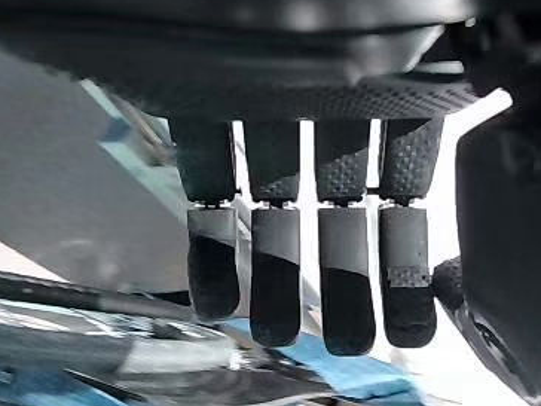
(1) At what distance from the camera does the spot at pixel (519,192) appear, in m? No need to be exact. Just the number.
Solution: 0.06
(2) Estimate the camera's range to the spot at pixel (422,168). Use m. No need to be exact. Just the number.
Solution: 0.13
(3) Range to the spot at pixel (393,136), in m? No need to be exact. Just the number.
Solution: 0.13
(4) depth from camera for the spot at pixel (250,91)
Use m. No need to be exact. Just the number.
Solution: 0.07
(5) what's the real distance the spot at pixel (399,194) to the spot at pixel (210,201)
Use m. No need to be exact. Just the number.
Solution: 0.06
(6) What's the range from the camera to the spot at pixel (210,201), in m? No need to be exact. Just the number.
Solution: 0.15
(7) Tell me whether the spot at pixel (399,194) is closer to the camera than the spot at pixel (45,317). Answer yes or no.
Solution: Yes.
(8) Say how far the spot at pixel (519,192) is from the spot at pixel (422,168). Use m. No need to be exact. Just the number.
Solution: 0.07
